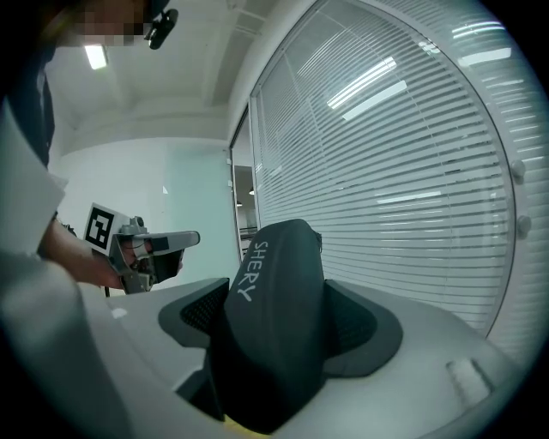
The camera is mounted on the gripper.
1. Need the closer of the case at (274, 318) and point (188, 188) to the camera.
the case at (274, 318)
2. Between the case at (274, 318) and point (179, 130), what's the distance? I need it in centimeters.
230.8cm
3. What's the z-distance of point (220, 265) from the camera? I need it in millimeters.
1649mm
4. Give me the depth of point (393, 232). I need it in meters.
0.280m
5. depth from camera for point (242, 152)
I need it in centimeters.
184.8cm
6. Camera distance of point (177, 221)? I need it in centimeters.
140.9cm
